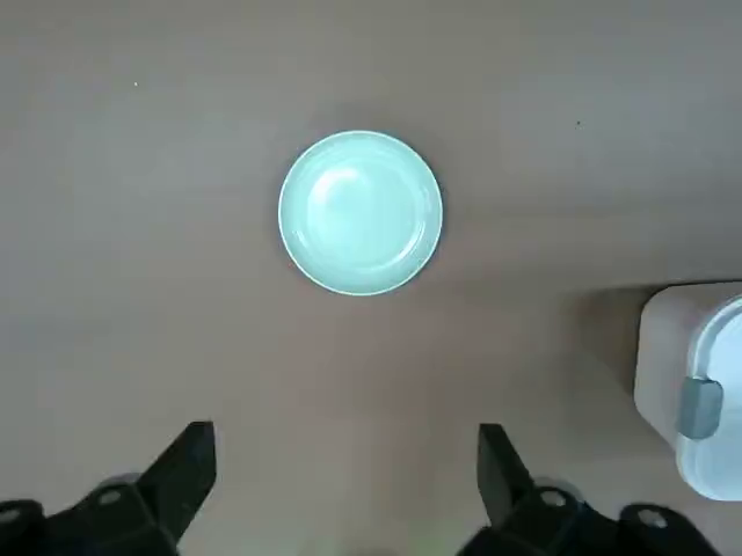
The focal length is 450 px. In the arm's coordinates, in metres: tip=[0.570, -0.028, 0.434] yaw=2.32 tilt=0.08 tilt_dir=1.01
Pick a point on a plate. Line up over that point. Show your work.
Plate: at (359, 203)
Where the gripper would land: (365, 256)
Error right in the image: about -0.006 m
Error up in the image: about 0.067 m
Image right, in the arm's axes = (cos(yaw), sin(yaw)) = (cos(2.32), sin(2.32)) = (-0.681, 0.732)
Image up, in the arm's axes = (-sin(yaw), cos(yaw)) = (-0.732, -0.681)
Move = error right * image right + error up * image up = -0.006 * (-0.681, 0.732) + 0.067 * (-0.732, -0.681) = (-0.045, -0.050) m
New position = tip + move = (0.570, -0.028) + (-0.045, -0.050) = (0.525, -0.078) m
Distance to move = sqrt((-0.045)^2 + (-0.050)^2) = 0.067 m
Lined up before moving (within 0.02 m)? 0.067 >= 0.02, so no
